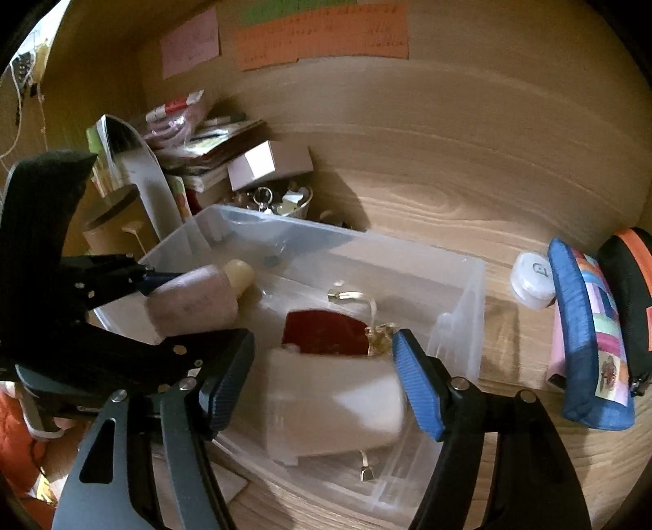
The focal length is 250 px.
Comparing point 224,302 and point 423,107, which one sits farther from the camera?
point 423,107

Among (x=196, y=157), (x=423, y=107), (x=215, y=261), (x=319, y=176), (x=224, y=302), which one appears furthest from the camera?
(x=319, y=176)

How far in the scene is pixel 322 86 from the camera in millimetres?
216

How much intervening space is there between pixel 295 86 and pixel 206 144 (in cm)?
11.9

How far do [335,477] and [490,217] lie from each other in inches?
10.94

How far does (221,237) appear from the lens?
26.0 cm

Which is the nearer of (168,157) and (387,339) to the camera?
(387,339)

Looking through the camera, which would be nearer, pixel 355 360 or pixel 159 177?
pixel 355 360

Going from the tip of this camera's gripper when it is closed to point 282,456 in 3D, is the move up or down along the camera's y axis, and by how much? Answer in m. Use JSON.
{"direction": "down", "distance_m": 0.059}

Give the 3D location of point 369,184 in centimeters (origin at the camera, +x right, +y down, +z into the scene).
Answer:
(5.4, -10.0, 27.4)

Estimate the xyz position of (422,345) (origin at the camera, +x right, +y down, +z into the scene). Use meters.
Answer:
(0.081, 0.060, 0.187)

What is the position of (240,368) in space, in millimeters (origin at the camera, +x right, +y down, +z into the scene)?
(-32, 38, 91)

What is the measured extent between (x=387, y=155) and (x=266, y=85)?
0.559ft

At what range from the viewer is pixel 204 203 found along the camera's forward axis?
264 mm

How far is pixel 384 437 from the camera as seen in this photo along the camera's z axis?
10.0 cm

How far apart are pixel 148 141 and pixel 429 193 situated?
35.1cm

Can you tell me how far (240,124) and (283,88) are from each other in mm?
68

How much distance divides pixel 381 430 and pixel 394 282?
4.75 inches

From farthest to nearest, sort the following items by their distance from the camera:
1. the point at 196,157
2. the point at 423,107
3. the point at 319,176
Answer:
the point at 319,176, the point at 196,157, the point at 423,107

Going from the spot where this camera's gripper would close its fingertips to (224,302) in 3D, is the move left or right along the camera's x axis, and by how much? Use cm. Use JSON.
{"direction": "left", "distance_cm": 6.2}

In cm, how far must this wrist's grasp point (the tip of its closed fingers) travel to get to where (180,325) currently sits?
8.8

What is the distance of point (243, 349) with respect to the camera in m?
0.099

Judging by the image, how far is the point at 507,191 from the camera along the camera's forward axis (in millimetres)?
198

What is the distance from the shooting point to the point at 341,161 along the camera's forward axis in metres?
0.269

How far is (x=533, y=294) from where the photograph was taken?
0.624ft

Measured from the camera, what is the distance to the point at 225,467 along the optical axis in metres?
0.125

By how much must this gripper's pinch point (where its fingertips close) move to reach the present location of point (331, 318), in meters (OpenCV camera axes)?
(0.005, -0.003, 0.046)
